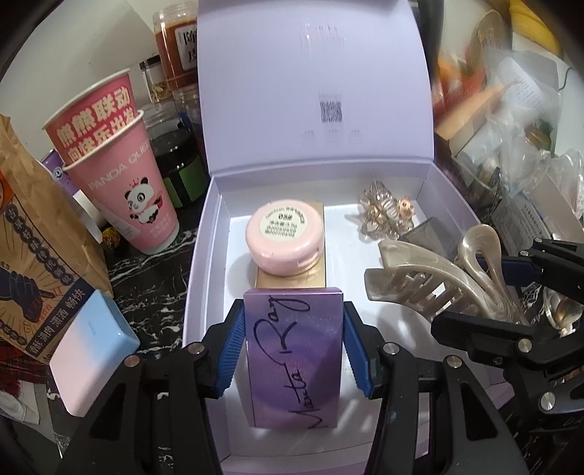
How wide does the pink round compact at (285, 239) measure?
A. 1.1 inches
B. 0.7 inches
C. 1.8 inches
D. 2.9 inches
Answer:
C
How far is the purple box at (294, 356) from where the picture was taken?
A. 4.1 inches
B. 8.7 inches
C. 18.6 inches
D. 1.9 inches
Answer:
A
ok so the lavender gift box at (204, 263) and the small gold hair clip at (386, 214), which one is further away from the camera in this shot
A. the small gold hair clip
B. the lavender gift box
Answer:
A
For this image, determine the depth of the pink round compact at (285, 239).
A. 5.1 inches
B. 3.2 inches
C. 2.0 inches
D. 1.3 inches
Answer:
A
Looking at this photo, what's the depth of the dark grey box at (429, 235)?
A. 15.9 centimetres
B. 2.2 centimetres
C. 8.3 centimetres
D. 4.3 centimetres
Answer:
A
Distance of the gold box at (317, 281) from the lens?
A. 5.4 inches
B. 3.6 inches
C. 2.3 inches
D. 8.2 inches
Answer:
A
